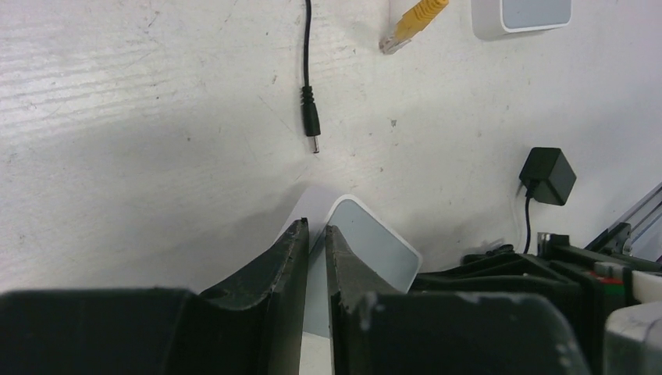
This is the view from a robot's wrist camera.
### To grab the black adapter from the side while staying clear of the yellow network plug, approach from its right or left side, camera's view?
right

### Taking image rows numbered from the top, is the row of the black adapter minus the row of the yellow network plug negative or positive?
positive

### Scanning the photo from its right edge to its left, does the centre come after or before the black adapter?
after

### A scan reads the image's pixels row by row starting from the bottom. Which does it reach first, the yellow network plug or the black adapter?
the black adapter

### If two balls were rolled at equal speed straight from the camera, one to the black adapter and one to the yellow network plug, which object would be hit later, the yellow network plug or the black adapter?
the black adapter

